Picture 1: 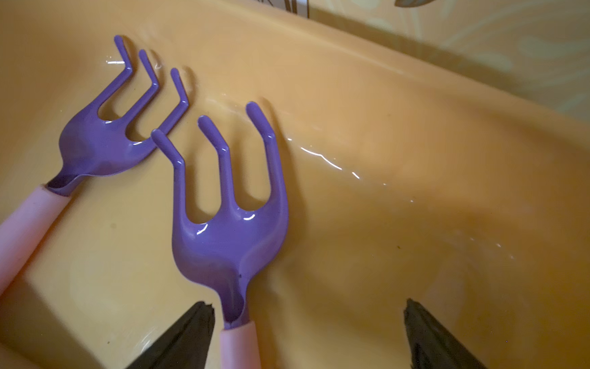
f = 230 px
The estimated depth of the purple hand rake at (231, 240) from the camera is 14.1cm.
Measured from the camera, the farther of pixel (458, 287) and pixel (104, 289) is pixel (104, 289).
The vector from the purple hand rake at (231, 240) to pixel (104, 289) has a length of 8.8cm.
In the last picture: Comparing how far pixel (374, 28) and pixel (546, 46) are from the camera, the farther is pixel (374, 28).
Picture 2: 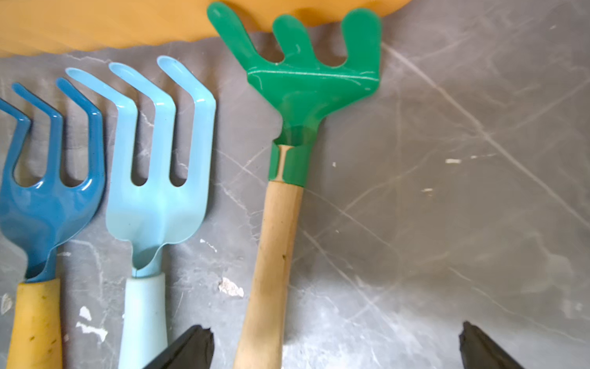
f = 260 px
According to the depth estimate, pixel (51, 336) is 18.0cm from the camera.
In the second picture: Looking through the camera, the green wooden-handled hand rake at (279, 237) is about 12.7cm away.
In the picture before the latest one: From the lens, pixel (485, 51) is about 14.0cm away.
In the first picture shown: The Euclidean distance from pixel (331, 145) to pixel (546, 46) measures 12.9cm.
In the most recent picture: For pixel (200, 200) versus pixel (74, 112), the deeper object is pixel (74, 112).
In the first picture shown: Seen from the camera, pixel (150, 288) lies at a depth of 14.3cm.
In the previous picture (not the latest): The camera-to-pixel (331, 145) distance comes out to 14.4cm.
